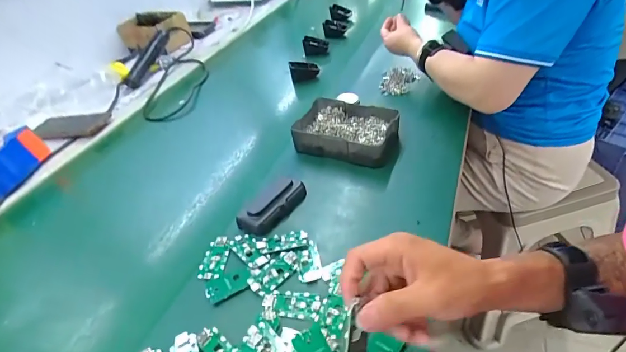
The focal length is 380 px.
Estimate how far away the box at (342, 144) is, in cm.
65.4
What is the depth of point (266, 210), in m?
0.522
